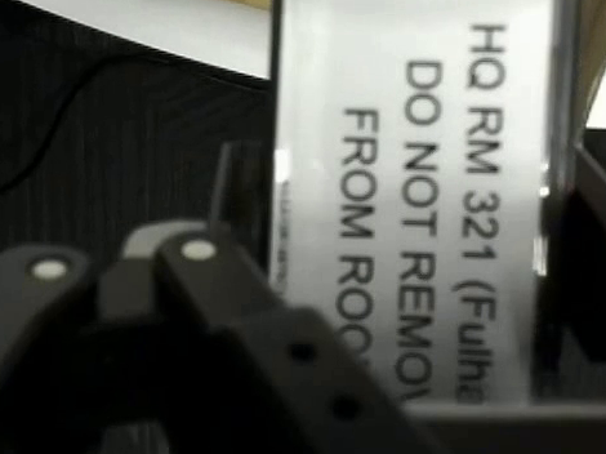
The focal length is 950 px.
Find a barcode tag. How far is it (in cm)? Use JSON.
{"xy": [424, 0], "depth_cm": 14.1}
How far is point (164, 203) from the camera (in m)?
1.431
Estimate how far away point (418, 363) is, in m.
0.143
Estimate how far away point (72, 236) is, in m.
1.454
